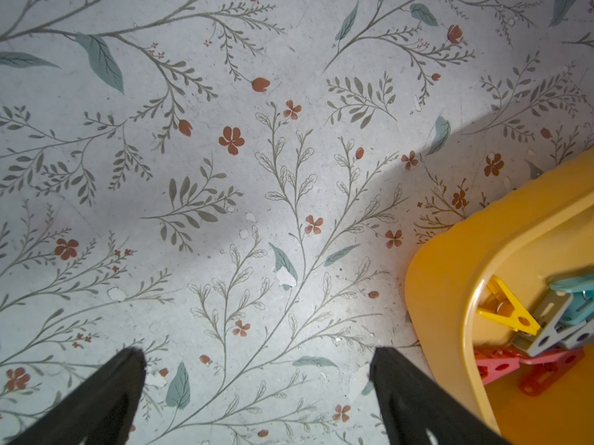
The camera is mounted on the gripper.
Does reaching the red clothespin at (496, 360) mean moving the hand left or right?
Options: left | right
right
Side of the yellow clothespin at (501, 308) with respect to the end effector: left or right?
Options: left | right
right
What distance along the pointing axis separates the jaws from the yellow clothespin at (501, 308)?
Options: 4 inches | 3 inches
3 inches
How far must the jaws travel forward to reach the level of the red clothespin at (496, 360)?
Options: 2 inches | 4 inches
2 inches
